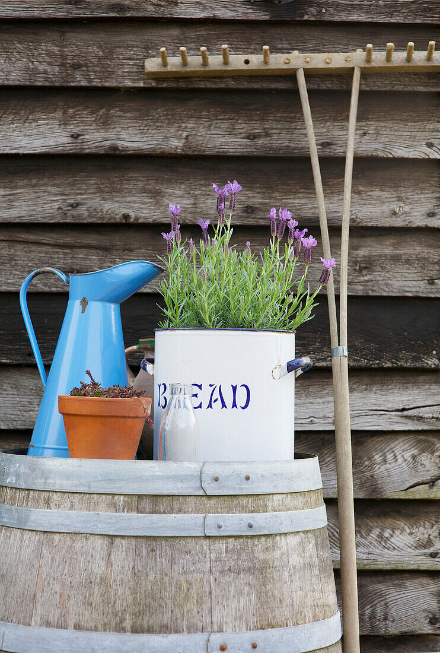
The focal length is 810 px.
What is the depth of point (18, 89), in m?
1.885
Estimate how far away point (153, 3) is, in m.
1.881
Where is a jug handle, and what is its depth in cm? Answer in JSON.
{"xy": [28, 317], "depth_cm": 162.7}
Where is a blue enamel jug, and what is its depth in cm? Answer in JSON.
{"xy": [84, 343], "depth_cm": 152.1}
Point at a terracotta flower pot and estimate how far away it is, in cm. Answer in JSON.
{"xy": [104, 425], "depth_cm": 135.3}
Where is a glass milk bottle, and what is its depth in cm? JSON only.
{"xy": [179, 425], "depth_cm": 136.3}
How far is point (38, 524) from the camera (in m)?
1.266
